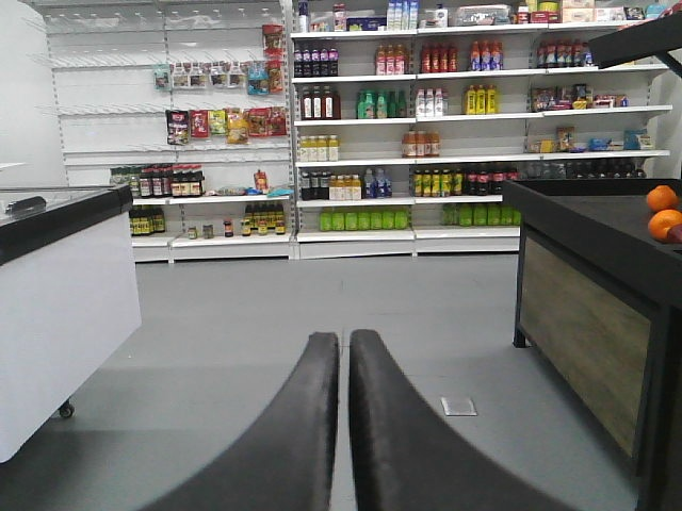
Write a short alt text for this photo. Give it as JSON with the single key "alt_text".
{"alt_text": "A shop interior with a grey floor, counters on both sides and white shelves of bottles and packets along the back wall."}
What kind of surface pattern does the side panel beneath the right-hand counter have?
A mottled, brownish pattern
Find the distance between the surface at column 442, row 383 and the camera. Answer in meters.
About 2.06m.
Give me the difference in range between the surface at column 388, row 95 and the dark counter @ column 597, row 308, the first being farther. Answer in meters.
Roughly 2.35m.
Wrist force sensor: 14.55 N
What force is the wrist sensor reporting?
The wrist sensor is reporting a force of 14.55 N.
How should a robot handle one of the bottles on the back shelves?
Grip it firmly around the body and keep it upright
